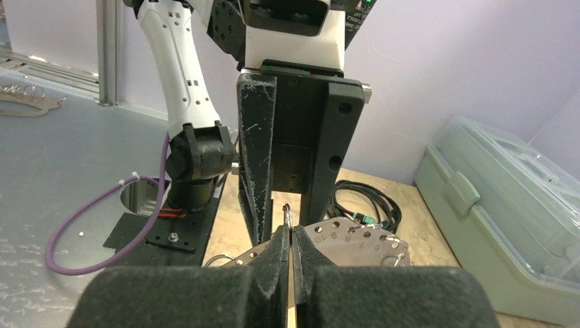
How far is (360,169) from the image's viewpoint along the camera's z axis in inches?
32.26

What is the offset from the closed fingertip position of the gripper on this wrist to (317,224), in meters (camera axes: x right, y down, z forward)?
(0.013, 0.004, 0.011)

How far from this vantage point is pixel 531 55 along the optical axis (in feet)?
2.168

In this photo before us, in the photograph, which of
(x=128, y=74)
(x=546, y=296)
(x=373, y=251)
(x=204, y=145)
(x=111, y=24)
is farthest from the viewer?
(x=128, y=74)

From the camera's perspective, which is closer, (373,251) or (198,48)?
(373,251)

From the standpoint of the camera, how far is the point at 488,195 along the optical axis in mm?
564

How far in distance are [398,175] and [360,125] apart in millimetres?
195

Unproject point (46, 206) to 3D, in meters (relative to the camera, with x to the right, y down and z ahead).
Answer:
(-0.347, 0.053, 0.410)

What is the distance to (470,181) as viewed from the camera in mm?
617

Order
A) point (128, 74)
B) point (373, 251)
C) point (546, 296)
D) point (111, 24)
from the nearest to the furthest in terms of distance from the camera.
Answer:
point (373, 251), point (546, 296), point (111, 24), point (128, 74)

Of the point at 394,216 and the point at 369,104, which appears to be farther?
the point at 369,104

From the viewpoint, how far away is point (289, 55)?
168 mm

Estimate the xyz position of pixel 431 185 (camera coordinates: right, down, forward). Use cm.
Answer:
(33.6, 4.3, 73.3)

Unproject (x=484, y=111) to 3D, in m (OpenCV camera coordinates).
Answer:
(0.470, -0.142, 0.732)

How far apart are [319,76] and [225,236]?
36.8 centimetres

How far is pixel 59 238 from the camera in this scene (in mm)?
378

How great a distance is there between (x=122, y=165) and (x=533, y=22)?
874 millimetres

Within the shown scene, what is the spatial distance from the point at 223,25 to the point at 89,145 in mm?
415

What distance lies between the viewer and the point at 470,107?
72.7 cm

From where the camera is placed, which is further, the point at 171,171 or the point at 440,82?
the point at 440,82

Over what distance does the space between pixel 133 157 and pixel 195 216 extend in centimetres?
18.7

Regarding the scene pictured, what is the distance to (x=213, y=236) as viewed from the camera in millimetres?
464

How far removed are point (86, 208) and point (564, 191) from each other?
768 millimetres

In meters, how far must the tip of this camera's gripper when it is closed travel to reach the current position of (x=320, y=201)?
0.036

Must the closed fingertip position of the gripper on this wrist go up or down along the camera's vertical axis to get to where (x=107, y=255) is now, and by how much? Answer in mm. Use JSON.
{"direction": "down", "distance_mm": 87}

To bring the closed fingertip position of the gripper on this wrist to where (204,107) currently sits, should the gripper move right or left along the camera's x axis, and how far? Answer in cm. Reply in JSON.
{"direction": "left", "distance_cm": 12.7}

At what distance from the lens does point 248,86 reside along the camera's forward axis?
0.157 meters
